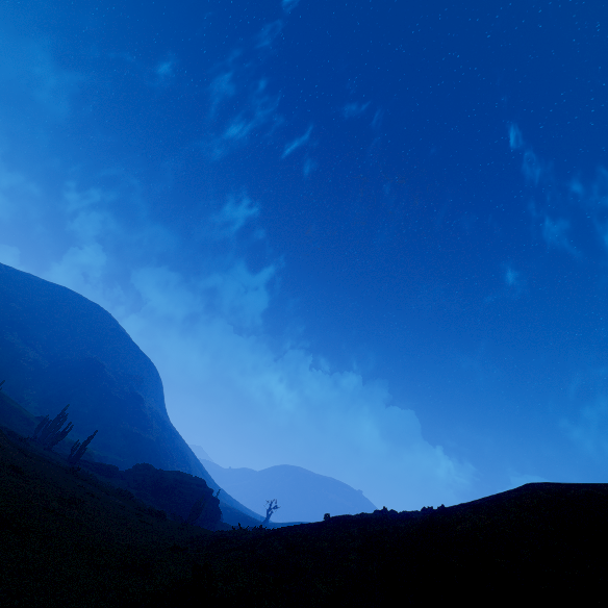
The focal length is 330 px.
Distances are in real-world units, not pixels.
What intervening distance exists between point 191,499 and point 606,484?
167 ft

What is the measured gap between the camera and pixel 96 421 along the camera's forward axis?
75764 mm

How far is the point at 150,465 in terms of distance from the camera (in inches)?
1952

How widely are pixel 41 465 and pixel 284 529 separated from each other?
1647 cm

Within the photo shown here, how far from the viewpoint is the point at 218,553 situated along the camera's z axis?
30.2 ft

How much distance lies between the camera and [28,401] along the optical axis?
67.6 metres

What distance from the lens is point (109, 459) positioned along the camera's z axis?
221 feet

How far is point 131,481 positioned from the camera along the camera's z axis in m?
45.0

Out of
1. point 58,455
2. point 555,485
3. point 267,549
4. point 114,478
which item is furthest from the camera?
point 114,478

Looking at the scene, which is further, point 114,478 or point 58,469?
point 114,478

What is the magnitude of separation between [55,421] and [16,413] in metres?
16.3

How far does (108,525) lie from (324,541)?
801 centimetres

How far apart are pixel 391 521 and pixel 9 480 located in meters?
11.7

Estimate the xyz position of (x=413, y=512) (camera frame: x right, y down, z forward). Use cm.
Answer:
(353, 674, 1103)

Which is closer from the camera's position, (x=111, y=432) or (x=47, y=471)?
(x=47, y=471)

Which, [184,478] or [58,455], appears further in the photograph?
[184,478]

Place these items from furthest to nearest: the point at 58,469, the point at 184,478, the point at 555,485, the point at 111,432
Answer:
1. the point at 111,432
2. the point at 184,478
3. the point at 58,469
4. the point at 555,485

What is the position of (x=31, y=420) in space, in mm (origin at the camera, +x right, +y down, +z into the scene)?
(-46395, 19724, 55940)

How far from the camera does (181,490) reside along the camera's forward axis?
4409cm

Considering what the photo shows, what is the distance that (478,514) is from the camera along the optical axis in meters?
3.14

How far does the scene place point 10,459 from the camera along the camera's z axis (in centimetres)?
1479

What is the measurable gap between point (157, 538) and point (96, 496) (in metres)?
6.64

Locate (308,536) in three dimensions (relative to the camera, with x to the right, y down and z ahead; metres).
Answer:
(0.11, 6.15, 8.97)
